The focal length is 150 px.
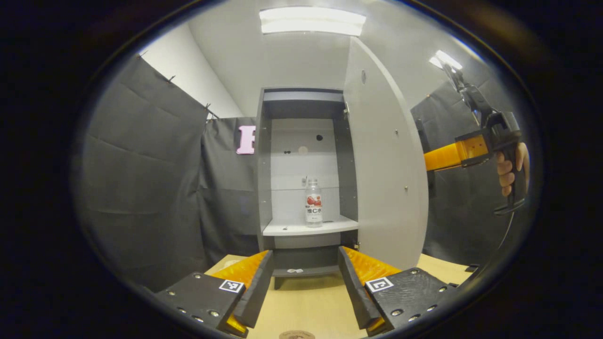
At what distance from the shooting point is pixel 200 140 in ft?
3.939

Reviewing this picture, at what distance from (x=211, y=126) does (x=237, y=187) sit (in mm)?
809

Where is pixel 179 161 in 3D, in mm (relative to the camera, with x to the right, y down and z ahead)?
(-974, -100, 912)

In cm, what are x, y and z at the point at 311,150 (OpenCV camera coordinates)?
(5.7, -14.3, 87.6)

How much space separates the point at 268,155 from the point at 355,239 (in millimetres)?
609

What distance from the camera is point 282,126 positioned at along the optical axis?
2.914 feet

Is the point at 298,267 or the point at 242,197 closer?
the point at 298,267

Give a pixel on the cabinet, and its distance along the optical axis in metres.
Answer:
[301, 179], 0.846 metres

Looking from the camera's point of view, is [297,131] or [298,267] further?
[297,131]

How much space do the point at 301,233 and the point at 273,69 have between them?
269.3cm

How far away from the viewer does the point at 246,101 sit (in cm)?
290.5

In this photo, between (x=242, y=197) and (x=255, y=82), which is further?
(x=255, y=82)

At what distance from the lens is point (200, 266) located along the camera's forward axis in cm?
81.9

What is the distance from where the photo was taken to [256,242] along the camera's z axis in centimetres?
112.3

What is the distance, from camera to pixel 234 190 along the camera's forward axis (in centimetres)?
121.9

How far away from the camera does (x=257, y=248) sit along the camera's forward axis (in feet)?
3.643

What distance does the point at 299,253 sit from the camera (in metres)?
0.738

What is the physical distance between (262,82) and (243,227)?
2.721 metres

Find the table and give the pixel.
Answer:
(305, 306)
